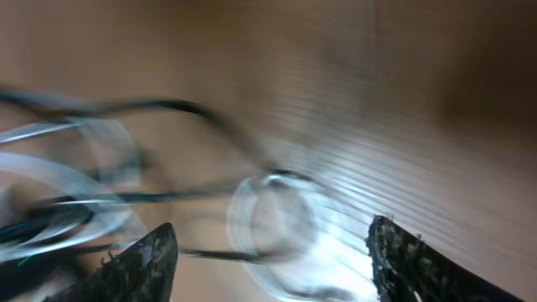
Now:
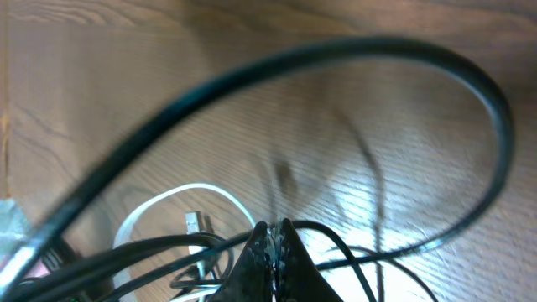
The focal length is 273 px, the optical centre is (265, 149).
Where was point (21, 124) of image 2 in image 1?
out of view
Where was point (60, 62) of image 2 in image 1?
out of view
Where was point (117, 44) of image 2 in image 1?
out of view
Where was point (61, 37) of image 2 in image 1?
out of view
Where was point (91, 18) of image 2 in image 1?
out of view
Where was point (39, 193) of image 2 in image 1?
out of view
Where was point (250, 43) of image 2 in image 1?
out of view
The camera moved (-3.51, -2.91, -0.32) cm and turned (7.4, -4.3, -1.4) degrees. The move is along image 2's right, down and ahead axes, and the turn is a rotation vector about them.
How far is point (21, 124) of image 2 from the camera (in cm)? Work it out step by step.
Same point in image 1: out of view, so can't triangulate
Depth by eye ≈ 60.8 cm
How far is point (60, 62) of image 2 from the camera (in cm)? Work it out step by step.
Same point in image 1: out of view, so can't triangulate
Depth by eye ≈ 45.5 cm
